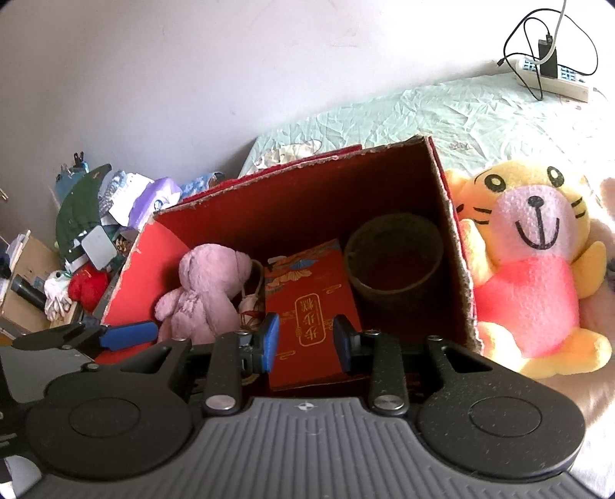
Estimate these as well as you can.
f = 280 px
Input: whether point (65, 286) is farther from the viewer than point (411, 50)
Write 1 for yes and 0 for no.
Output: 1
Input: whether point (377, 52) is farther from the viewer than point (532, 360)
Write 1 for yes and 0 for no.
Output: 1
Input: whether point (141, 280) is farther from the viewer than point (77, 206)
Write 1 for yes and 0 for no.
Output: 0
